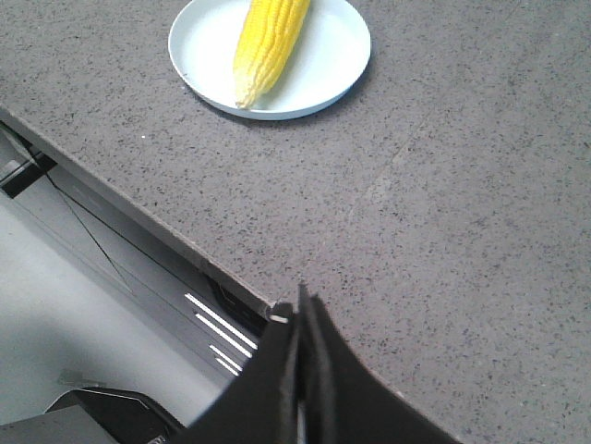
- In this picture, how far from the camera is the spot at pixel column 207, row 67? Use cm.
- 41.9 cm
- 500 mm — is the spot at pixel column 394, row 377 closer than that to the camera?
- Yep
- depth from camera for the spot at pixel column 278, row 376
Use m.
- 0.079 m
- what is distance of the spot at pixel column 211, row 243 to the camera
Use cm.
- 33.1 cm
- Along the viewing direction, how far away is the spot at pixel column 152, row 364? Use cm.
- 100.5 cm
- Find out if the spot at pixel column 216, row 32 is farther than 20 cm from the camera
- Yep
